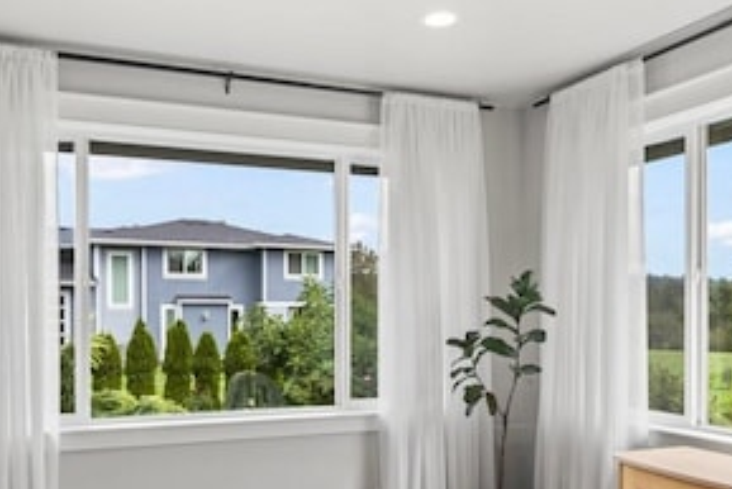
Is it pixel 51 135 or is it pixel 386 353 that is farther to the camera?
pixel 386 353

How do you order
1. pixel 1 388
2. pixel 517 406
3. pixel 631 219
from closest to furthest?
pixel 1 388
pixel 631 219
pixel 517 406

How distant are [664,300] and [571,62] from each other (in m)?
1.21

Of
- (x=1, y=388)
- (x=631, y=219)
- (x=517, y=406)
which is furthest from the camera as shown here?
(x=517, y=406)

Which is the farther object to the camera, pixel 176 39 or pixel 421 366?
pixel 421 366

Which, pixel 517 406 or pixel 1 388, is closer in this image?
pixel 1 388

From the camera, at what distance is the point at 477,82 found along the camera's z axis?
3.97 m

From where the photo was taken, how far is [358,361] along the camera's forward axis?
4030 millimetres

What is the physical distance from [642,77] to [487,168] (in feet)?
3.42

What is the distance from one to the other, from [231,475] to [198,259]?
1089 mm

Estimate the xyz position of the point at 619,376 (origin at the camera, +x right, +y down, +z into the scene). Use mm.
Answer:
(1153, 618, 3441)

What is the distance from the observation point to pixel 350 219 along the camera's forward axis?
161 inches

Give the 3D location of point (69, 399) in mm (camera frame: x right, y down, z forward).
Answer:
(-1409, 737, 3390)

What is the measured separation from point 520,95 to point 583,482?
2.07 metres

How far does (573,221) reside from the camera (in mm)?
3797

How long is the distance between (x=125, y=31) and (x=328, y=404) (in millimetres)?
2076

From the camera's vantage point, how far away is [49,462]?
10.1ft

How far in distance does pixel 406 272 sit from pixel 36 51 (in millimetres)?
2003

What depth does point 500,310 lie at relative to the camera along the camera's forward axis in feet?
12.9

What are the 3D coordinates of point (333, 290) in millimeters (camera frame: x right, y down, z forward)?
(-188, 262, 4028)

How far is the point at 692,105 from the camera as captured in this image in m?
3.38

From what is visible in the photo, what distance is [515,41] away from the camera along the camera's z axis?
3.41 metres

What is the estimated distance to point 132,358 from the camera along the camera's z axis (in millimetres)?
3516
